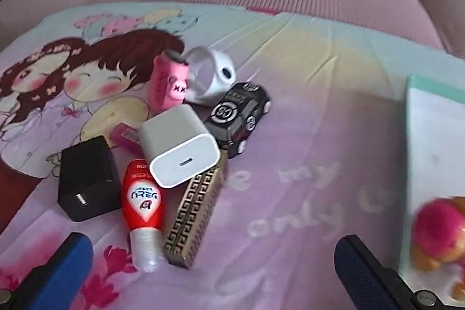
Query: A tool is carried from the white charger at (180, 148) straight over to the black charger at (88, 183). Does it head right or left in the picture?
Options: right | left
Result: left
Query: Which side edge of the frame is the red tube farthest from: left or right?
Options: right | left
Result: right
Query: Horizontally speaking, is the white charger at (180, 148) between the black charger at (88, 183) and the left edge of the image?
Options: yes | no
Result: no
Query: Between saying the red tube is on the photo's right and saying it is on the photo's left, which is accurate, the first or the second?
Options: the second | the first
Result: the second
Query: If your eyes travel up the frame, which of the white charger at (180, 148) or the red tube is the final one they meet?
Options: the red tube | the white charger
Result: the white charger
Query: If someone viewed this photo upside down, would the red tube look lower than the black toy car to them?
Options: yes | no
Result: no
